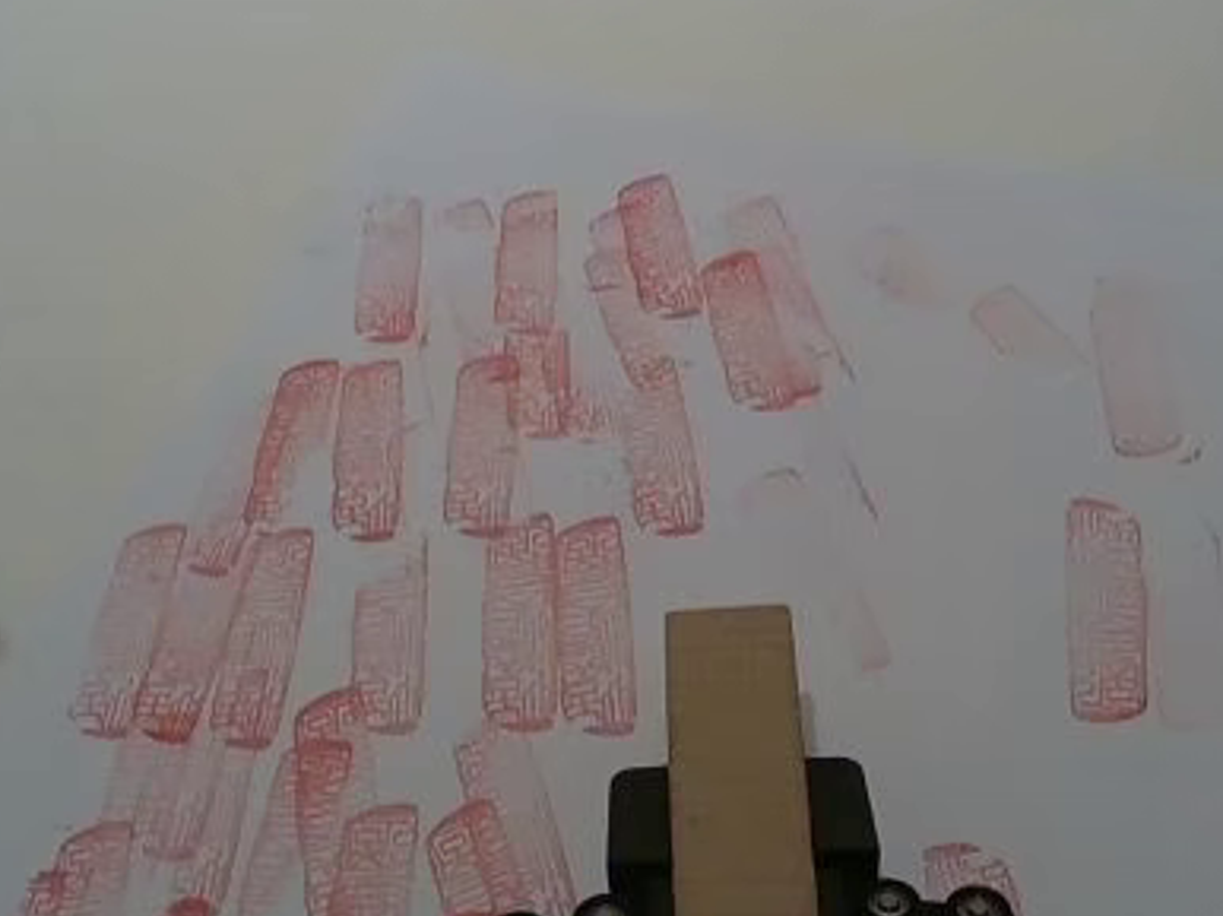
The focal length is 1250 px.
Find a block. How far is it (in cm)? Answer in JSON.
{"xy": [733, 686], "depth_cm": 16.9}
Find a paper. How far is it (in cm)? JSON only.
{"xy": [594, 369], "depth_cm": 21.7}
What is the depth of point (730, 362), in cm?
21.5
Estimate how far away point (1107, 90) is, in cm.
23.2
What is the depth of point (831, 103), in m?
0.239
